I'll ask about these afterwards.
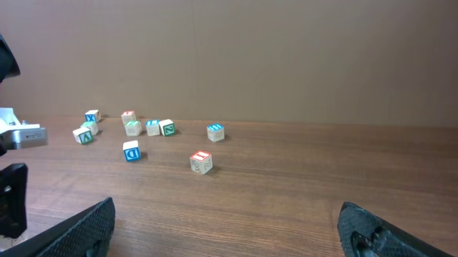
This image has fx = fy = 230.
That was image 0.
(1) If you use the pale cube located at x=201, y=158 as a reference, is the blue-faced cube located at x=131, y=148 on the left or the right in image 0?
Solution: Left
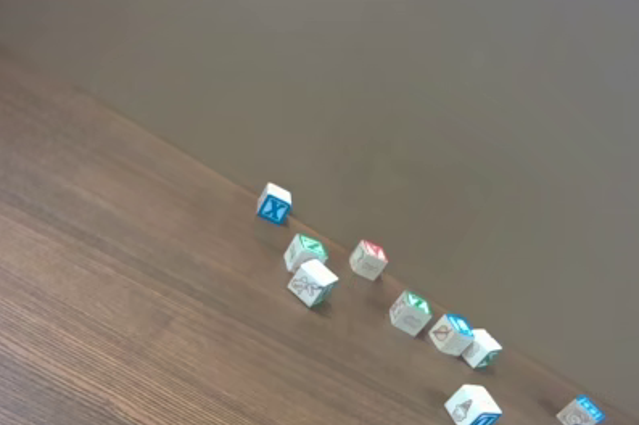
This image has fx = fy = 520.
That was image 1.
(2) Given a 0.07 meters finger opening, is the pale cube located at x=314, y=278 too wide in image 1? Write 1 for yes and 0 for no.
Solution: 0
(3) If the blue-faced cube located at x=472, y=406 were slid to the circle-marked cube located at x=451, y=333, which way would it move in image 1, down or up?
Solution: Up
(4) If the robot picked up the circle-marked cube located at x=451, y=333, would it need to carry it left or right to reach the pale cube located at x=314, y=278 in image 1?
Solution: Left
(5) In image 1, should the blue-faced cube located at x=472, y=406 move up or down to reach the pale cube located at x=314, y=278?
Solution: Up
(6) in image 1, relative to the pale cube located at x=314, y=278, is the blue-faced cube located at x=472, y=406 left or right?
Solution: Right
